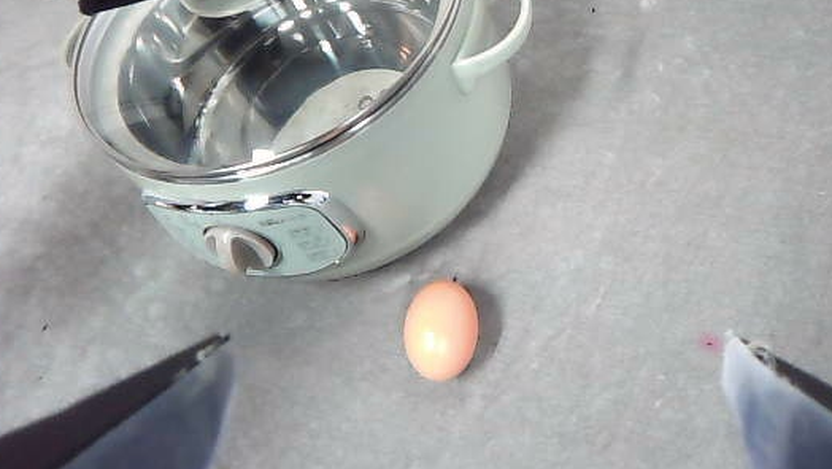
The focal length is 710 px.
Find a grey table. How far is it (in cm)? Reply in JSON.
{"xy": [770, 75], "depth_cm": 47.4}
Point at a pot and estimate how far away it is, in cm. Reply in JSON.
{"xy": [439, 155], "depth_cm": 40.2}
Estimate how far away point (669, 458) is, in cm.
37.2
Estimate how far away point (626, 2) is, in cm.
53.5
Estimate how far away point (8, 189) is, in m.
0.582
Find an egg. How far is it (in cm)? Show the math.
Pixel: (440, 328)
Edges: (440, 279), (440, 380)
Apparent span = 380 − 279 = 101 px
Actual span ≈ 5.8 cm
Depth = focal length × actual span / apparent span = 710 × 5.8 / 101 = 40.8 cm
